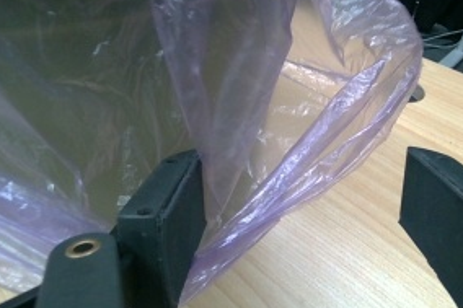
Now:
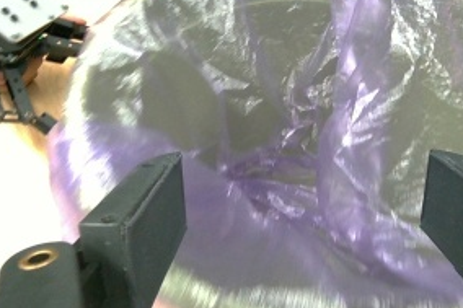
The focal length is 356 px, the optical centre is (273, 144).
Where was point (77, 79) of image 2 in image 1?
moved
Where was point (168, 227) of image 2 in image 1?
on the gripper
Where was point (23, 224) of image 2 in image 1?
out of view
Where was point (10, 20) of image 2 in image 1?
out of view
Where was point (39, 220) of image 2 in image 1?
out of view
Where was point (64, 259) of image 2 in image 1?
on the gripper
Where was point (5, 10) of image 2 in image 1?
out of view
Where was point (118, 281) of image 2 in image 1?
on the gripper
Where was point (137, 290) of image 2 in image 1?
on the gripper
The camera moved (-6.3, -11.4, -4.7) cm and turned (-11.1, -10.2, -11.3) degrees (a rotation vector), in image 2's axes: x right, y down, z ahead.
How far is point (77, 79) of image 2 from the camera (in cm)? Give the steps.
Same point in image 1: it moved, so can't triangulate
Depth by eye ≈ 14.6 cm
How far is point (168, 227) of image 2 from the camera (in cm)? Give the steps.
Same point in image 1: it moves with the camera, so can't triangulate
Depth by eye ≈ 8.4 cm
